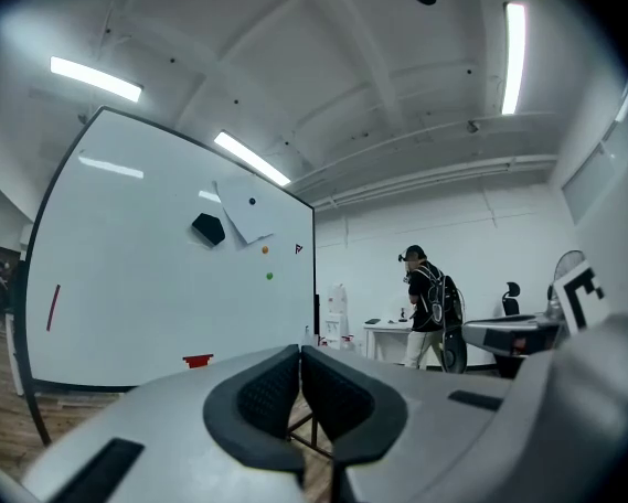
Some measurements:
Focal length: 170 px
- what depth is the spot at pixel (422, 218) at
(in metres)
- Roughly 2.592 m.
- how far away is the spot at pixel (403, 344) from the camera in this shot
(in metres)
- Roughly 2.218 m.
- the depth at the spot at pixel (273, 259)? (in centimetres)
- Roughly 77.4 cm.
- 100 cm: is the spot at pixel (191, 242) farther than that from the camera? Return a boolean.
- False
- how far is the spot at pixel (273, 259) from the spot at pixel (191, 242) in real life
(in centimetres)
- Roughly 37.2 cm.
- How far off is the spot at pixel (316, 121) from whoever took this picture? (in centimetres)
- Roughly 237.8 cm.
